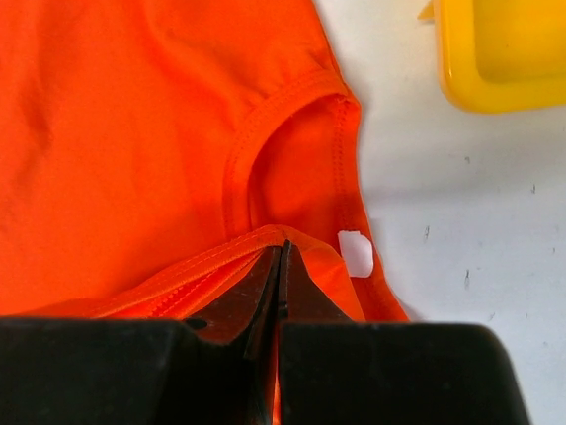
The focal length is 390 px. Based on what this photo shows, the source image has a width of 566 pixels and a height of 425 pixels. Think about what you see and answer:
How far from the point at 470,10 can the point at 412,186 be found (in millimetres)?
96

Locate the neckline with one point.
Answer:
(270, 137)

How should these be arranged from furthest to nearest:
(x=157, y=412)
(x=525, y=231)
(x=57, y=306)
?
1. (x=57, y=306)
2. (x=525, y=231)
3. (x=157, y=412)

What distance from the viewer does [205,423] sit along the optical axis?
46 millimetres

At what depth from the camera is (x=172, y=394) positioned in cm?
3.4

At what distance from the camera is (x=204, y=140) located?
21.3 cm

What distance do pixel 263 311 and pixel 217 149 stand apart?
139 mm

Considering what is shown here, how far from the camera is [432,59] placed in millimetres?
198

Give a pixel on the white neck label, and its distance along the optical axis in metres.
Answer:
(357, 254), 0.222 metres

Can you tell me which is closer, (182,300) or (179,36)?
(179,36)

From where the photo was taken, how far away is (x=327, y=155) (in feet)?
0.715

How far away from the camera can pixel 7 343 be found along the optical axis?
34 mm

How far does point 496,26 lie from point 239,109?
136mm

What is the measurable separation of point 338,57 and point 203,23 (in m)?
0.072

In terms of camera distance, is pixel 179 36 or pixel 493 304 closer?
pixel 179 36

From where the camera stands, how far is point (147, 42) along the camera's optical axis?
204 millimetres

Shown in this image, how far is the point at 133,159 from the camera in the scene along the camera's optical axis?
0.227 m

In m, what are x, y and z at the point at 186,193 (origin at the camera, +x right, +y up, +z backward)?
(-0.056, 0.011, -0.226)

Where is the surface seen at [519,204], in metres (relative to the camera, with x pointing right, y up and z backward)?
(0.131, 0.005, -0.210)
